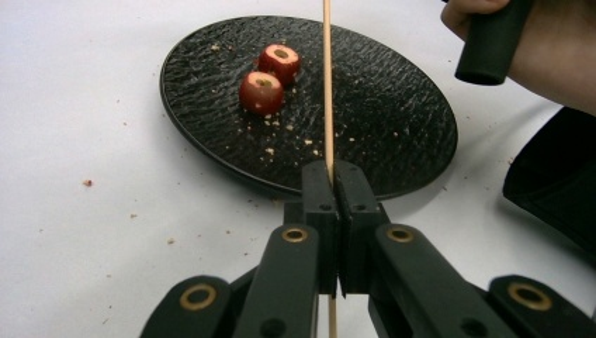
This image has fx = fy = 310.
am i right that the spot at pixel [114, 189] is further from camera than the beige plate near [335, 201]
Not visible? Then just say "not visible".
not visible
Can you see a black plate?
Yes.
